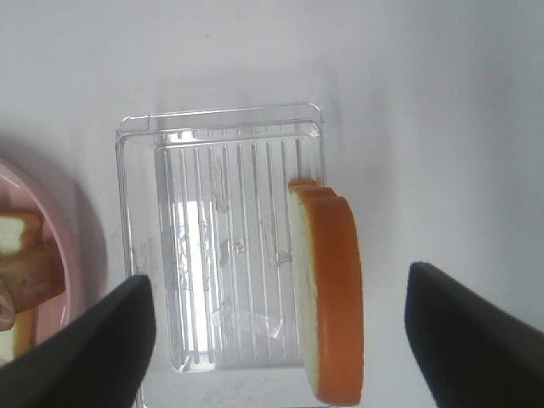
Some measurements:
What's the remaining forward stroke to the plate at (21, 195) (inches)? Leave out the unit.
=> 7.8
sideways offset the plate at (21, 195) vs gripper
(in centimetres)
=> left by 18.2
